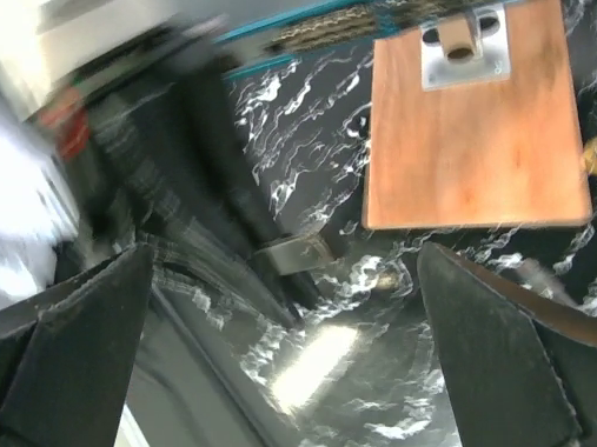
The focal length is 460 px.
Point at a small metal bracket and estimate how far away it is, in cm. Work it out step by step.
Pixel: (465, 45)
Edge pixels: (422, 53), (508, 40)
Span in pixels = sqrt((508 - 422)**2 + (53 - 40)**2) = 87 px
Physical span ~ 9.8 cm
Depth = focal length * physical span / span in pixels = 460 * 9.8 / 87 = 51.8 cm
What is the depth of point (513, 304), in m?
0.091
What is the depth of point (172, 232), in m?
0.185
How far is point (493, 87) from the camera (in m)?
0.522
